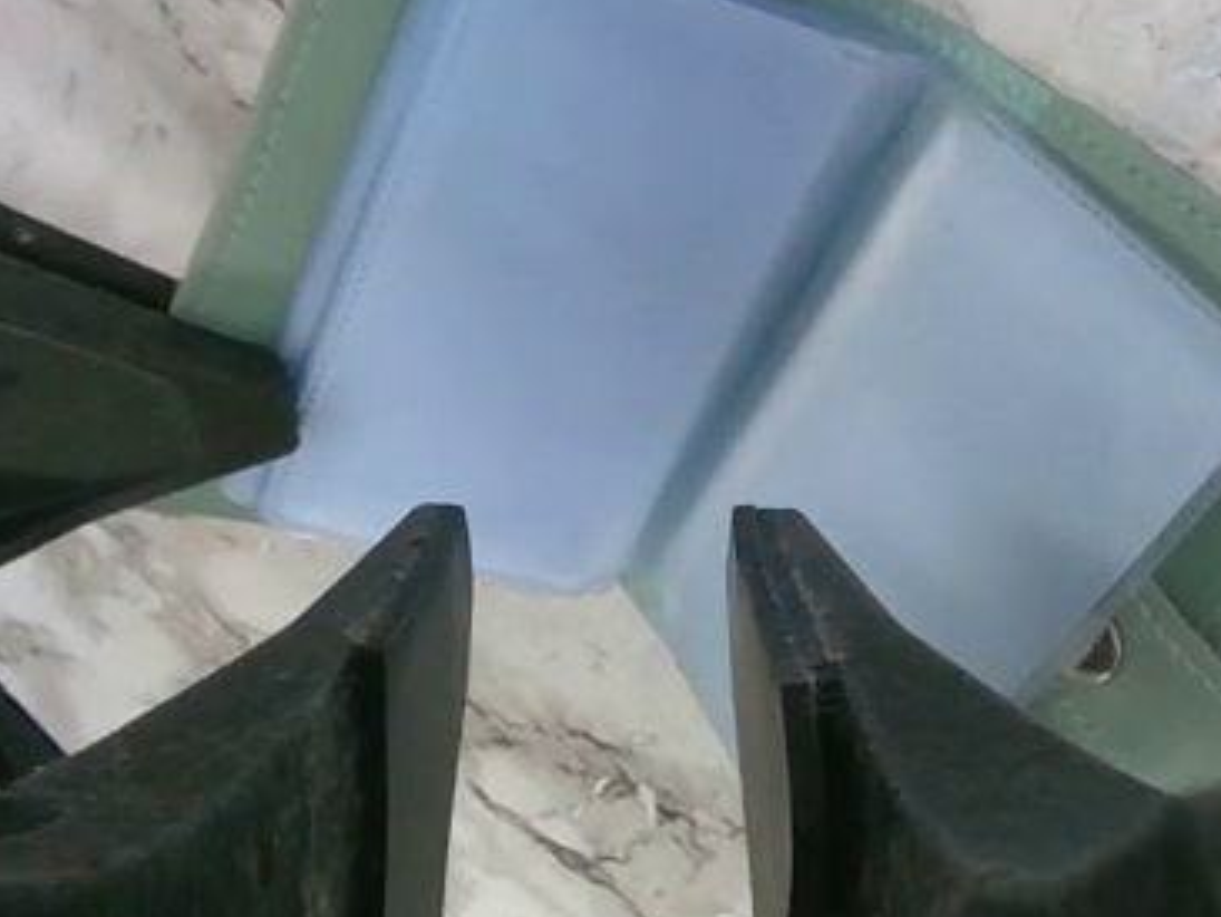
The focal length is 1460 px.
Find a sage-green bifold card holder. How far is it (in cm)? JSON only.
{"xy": [684, 245], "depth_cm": 19.0}
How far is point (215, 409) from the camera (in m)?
0.183
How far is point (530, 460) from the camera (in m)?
0.205
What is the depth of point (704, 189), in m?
0.186
